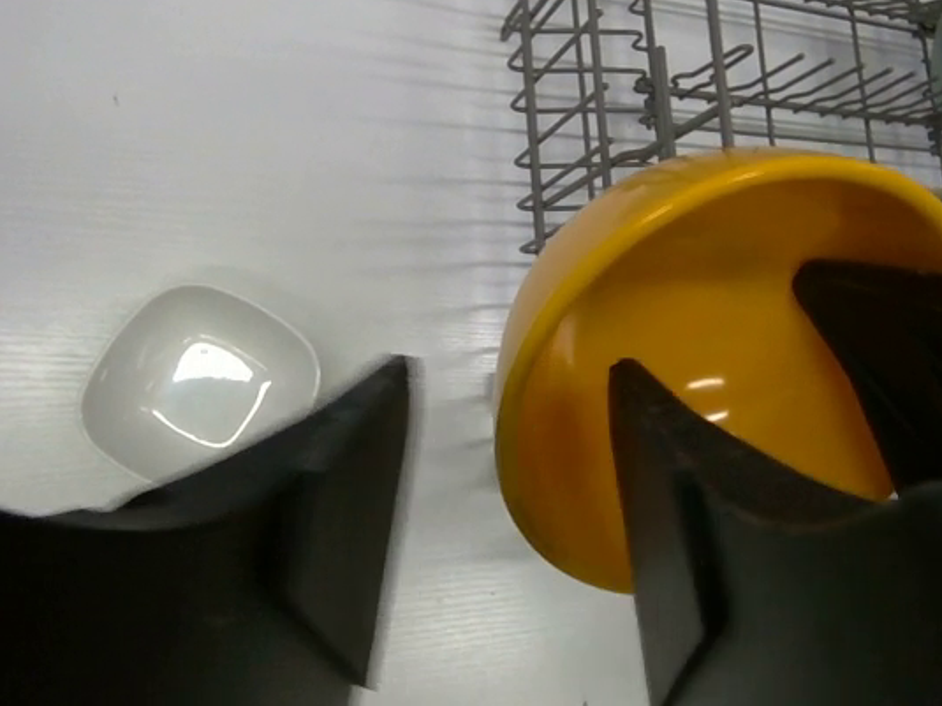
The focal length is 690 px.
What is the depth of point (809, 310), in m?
0.182
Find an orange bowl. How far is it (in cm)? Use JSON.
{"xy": [669, 273], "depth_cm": 18.5}
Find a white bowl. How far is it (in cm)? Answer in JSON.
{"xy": [205, 372], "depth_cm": 38.7}
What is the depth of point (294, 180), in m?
0.431
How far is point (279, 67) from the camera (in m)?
0.438
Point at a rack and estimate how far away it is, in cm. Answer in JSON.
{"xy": [650, 6], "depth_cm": 51.0}
